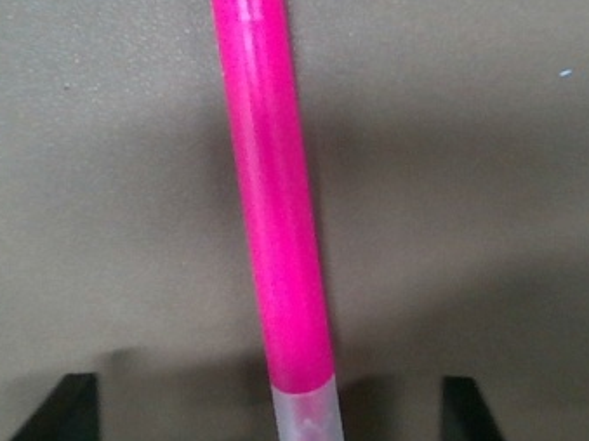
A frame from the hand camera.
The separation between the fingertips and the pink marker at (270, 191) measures 0.057 m.
